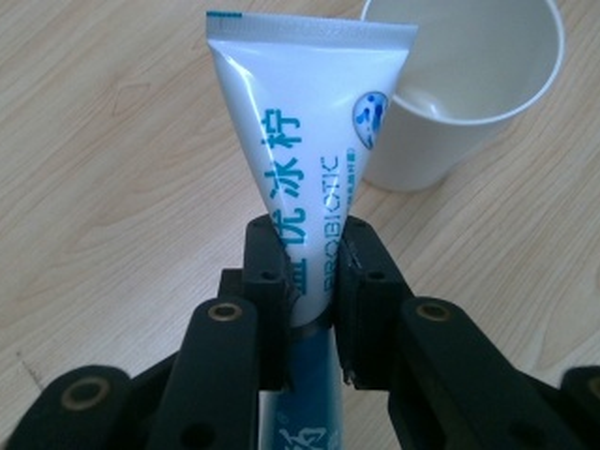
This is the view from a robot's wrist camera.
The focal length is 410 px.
**Question:** At what distance from the camera does the cup located at x=469, y=85 appear, in centimetres? A rough figure will do.
**Answer:** 22cm from the camera.

**Question:** Which is closer: the point at x=79, y=379, the point at x=36, y=60?
**Answer:** Looks like the point at x=79, y=379.

**Question:** Depth estimate for the point at x=578, y=255, please. Use centimetres. A rough figure will do.
**Answer:** Depth: 24cm.

**Question:** What is the distance between the camera and the point at x=57, y=180, in centimetres? A rough figure will do.
**Answer:** Depth: 24cm.

**Question:** What distance is the point at x=184, y=250 from the camera at, in centimetres? A rough figure will do.
**Answer:** Roughly 24cm.

**Question:** Is the point at x=426, y=315 less than 20cm from the camera? True or false?
**Answer:** true

**Question:** how far away is the point at x=321, y=179 from the camera in this shot
Use centimetres. A rough figure will do.
**Answer:** About 9cm from the camera.

